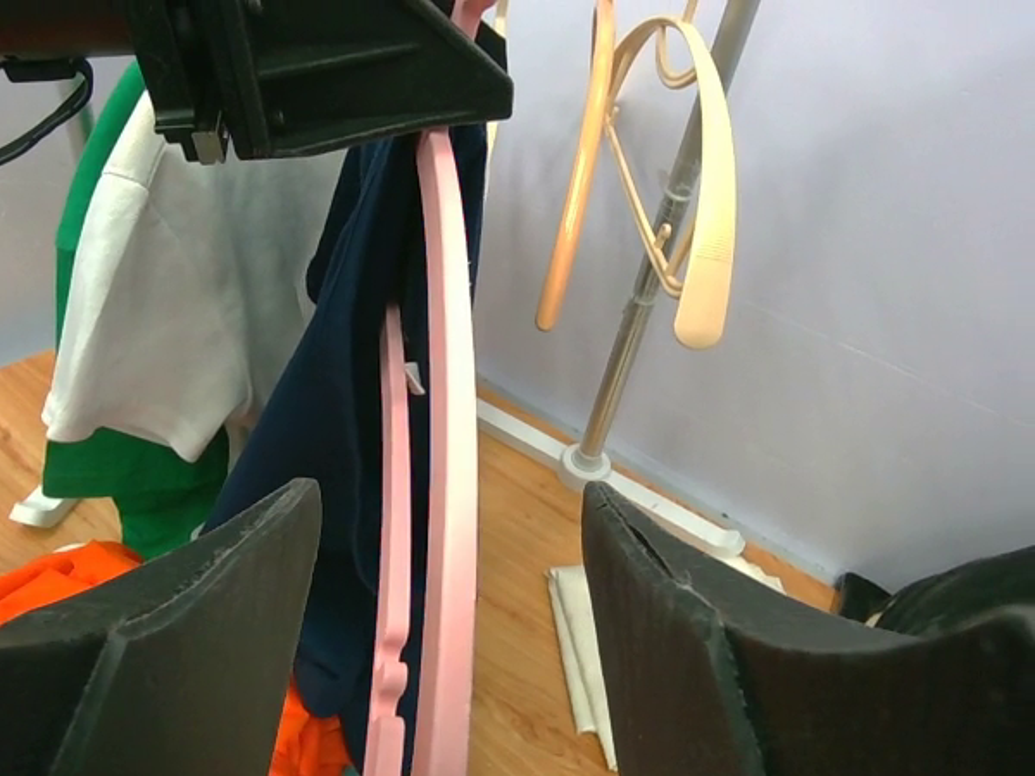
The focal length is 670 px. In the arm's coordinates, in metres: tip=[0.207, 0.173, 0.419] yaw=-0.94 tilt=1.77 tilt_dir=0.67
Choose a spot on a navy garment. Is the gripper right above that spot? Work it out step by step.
Navy garment: at (319, 426)
Spot straight below the gripper: (448, 497)
Gap right in the image ≈ -0.049 m
Gap up in the image ≈ 0.126 m
Image right, in the arm's axes = (cos(yaw), sin(yaw)) = (cos(-0.94), sin(-0.94)) = (0.590, -0.808)
Image up, in the arm's axes = (-sin(yaw), cos(yaw)) = (0.808, 0.590)
Move = gap right × image right + gap up × image up = -0.049 × (0.590, -0.808) + 0.126 × (0.808, 0.590) = (0.073, 0.114) m
New position = tip + move = (0.207, 0.173) + (0.073, 0.114) = (0.280, 0.287) m
Length of the move = √(0.073² + 0.114²) = 0.135 m
Lined up (within 0.02 m)? 0.135 ≥ 0.02, so no
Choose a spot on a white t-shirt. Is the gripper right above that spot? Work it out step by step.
White t-shirt: at (185, 309)
Spot straight below the gripper: (448, 497)
Gap right in the image ≈ -0.143 m
Gap up in the image ≈ 0.223 m
Image right, in the arm's axes = (cos(yaw), sin(yaw)) = (cos(-0.94), sin(-0.94)) = (0.590, -0.808)
Image up, in the arm's axes = (-sin(yaw), cos(yaw)) = (0.808, 0.590)
Move = gap right × image right + gap up × image up = -0.143 × (0.590, -0.808) + 0.223 × (0.808, 0.590) = (0.096, 0.247) m
New position = tip + move = (0.207, 0.173) + (0.096, 0.247) = (0.303, 0.420) m
Length of the move = √(0.096² + 0.247²) = 0.265 m
Lined up (within 0.02 m)? 0.265 ≥ 0.02, so no
